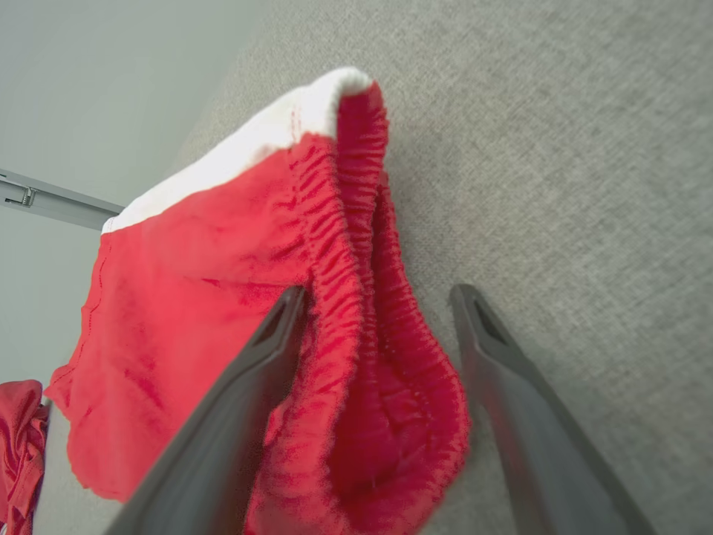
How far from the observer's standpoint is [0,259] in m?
0.65

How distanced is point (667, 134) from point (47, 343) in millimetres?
1116

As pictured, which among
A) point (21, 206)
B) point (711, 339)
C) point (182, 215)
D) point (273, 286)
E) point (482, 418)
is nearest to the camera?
point (711, 339)

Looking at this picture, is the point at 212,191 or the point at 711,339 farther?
the point at 212,191

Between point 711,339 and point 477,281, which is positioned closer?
point 711,339

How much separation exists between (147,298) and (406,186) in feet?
0.43

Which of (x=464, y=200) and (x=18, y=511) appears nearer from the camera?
(x=464, y=200)

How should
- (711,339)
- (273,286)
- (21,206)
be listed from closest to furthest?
(711,339) < (273,286) < (21,206)

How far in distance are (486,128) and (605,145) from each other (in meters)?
0.03

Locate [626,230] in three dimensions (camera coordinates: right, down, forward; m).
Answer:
(0.057, -0.008, 0.076)

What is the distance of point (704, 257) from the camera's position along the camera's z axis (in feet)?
0.22

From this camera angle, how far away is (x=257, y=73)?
0.712 feet

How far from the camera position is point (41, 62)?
463 mm

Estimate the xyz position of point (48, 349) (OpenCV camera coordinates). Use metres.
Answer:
(-0.719, 0.192, 0.860)

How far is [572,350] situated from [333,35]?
0.529ft

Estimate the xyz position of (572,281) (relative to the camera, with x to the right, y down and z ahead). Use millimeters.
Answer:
(48, 3, 80)

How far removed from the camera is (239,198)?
0.379ft

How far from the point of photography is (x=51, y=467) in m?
0.34

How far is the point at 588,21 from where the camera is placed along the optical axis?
88 mm

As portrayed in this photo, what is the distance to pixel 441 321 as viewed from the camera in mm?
100

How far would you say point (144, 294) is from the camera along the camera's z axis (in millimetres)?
174

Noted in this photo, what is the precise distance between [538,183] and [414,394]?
62 mm
